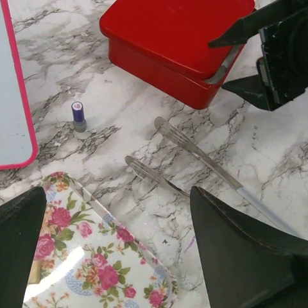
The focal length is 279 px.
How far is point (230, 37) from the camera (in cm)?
30.1
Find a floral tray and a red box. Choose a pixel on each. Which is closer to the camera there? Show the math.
Floral tray: at (93, 270), depth ≈ 32.8 cm
Red box: at (157, 73), depth ≈ 41.1 cm
Comparison: 32.8 < 41.1
Answer: floral tray
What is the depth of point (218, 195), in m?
0.38
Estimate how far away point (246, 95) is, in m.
0.33
